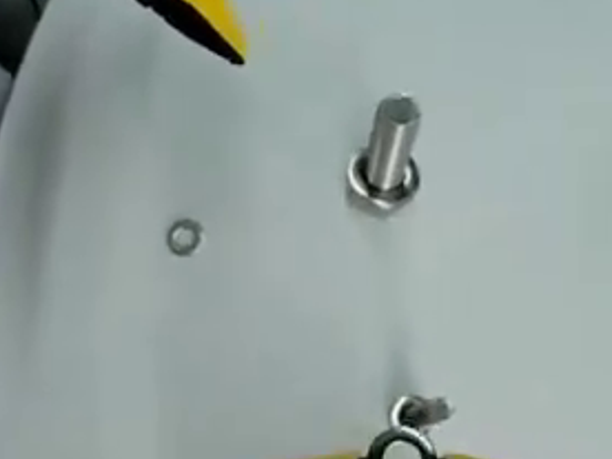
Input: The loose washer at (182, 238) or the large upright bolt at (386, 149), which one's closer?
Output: The large upright bolt.
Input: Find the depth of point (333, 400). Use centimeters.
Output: ~20.1 centimeters.
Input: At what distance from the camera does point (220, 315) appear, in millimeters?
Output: ~220 millimeters.
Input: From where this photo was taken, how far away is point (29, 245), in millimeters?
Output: ~239 millimeters.
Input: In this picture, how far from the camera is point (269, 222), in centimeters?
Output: ~24.0 centimeters.
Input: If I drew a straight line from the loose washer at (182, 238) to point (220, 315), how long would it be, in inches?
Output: ~1.8 inches.
